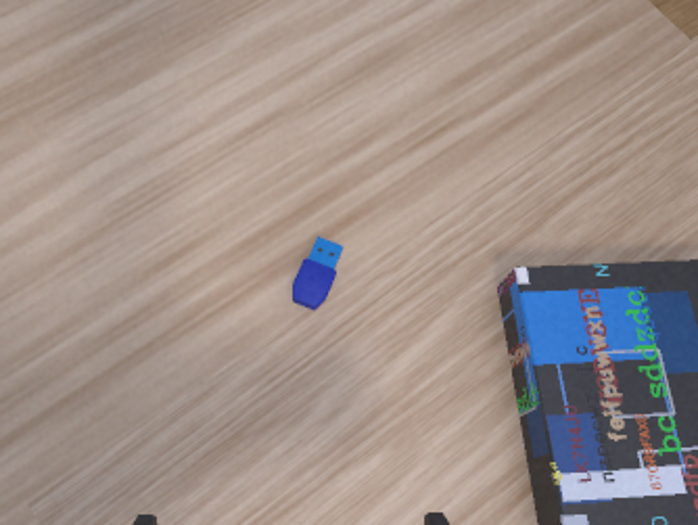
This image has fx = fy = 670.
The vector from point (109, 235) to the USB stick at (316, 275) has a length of 3.6 in.
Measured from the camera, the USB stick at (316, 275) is 11.0 in away.
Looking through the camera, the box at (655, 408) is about 10.2 in away.
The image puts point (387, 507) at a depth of 10.0 in.
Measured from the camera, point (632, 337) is 10.6 in away.
